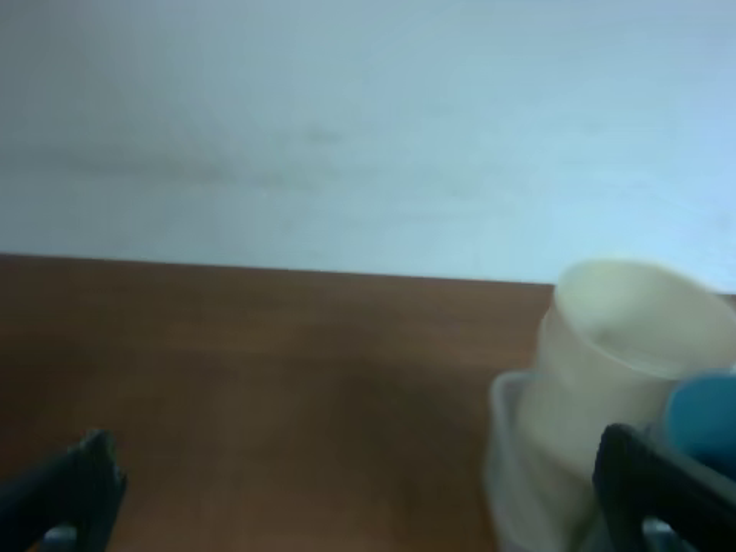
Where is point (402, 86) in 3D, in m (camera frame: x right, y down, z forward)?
(0.034, -0.188, 0.493)

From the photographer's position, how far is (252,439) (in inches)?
16.31

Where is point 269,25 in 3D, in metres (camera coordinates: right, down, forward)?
(-0.093, -0.235, 0.465)

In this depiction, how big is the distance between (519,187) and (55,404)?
0.506m

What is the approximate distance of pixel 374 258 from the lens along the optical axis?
612 millimetres

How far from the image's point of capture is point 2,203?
0.582 meters

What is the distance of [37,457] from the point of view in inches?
15.42

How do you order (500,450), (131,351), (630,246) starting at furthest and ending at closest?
(630,246) → (131,351) → (500,450)

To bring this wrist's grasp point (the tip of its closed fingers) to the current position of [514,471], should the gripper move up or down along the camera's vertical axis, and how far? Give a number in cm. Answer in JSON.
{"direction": "down", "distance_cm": 8.8}

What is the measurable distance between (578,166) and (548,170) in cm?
3.2

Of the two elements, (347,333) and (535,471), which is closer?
(535,471)

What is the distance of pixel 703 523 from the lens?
2.68 inches

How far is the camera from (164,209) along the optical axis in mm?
581

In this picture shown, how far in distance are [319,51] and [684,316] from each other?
383 mm

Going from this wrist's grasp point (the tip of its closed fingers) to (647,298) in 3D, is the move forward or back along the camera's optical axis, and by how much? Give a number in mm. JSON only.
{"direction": "forward", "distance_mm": 188}

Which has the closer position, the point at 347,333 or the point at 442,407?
the point at 442,407

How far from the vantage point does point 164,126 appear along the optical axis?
1.717 ft

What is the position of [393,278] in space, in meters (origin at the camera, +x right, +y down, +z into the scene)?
(0.031, 0.003, 0.612)

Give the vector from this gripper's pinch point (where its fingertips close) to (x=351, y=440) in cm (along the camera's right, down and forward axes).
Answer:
(-1.2, 10.4, 32.2)

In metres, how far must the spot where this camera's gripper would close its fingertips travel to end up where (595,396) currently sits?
0.180

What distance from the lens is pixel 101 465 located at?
0.290ft

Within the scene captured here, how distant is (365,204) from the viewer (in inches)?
22.47

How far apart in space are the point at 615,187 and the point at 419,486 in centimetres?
38.5

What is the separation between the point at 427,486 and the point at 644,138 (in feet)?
1.346

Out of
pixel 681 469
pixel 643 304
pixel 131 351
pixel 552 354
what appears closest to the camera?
pixel 681 469

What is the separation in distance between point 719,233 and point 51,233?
79.9 centimetres

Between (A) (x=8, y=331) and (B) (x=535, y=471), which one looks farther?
(A) (x=8, y=331)
